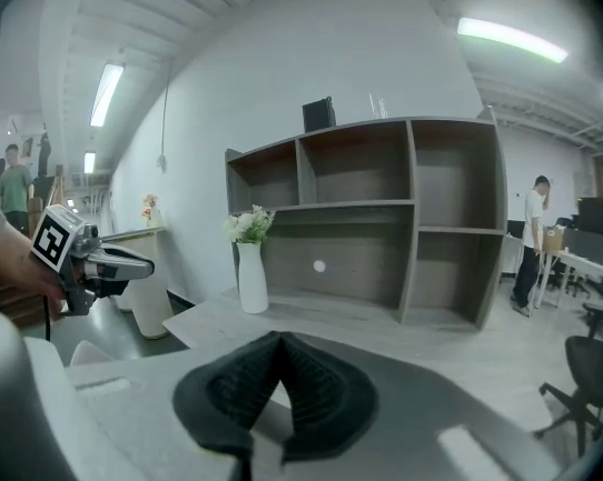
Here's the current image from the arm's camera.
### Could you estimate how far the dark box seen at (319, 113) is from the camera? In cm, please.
Looks like 46.3 centimetres.

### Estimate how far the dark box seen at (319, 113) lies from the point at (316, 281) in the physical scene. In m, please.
approx 0.607 metres

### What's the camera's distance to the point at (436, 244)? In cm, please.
The depth is 47.5 centimetres.

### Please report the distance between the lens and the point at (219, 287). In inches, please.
It's roughly 39.2 inches from the lens.

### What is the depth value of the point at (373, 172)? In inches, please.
It's roughly 20.5 inches from the lens.

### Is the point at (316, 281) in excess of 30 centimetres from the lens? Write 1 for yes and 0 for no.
1

